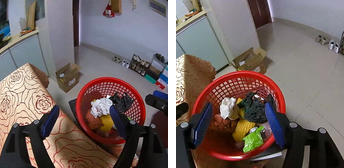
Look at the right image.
**Question:** what is the distance from camera to the basket near (238, 113) minus the distance to the green wrapper near (253, 140)
Answer in metres.
**Answer:** 0.068

**Question:** what is the distance from camera to the spot at (295, 64) minus the distance to the black plastic bag near (254, 110)
Answer in metres.
**Answer:** 0.942

**Question:** what is the distance from camera to the spot at (278, 48) minus the distance to the crumpled white tissue near (227, 107)
Answer in metres.
**Answer:** 1.181

**Question:** what is the distance from camera to the spot at (219, 94) minus the distance to the spot at (212, 131)
Answer in metres.
**Answer:** 0.054

**Question:** what is the distance from camera to the spot at (322, 66) minus the distance to the spot at (297, 100)
Answer in metres.
**Answer:** 0.171

